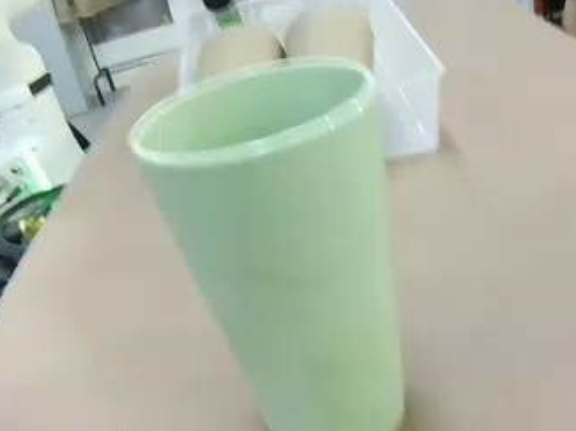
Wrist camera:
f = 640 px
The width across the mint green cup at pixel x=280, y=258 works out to 7.1 centimeters.
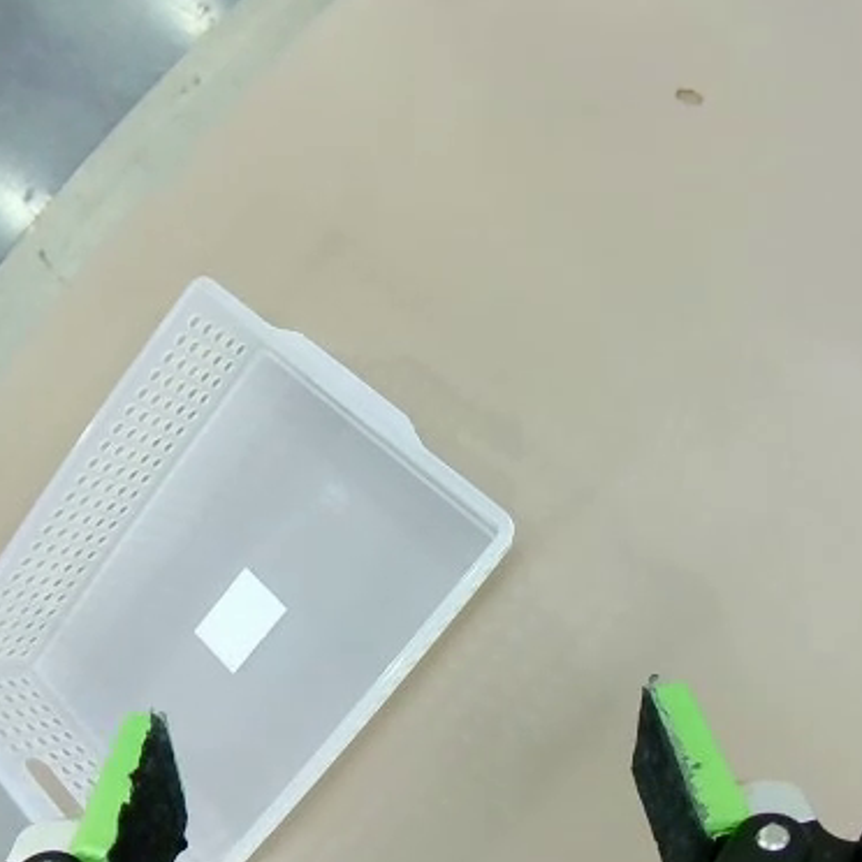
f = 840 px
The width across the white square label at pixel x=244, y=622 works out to 3.6 centimeters.
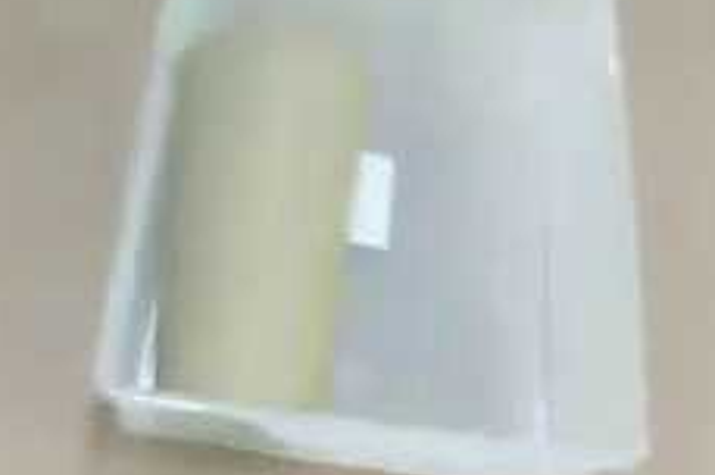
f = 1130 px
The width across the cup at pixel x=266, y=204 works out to 7.0 centimeters.
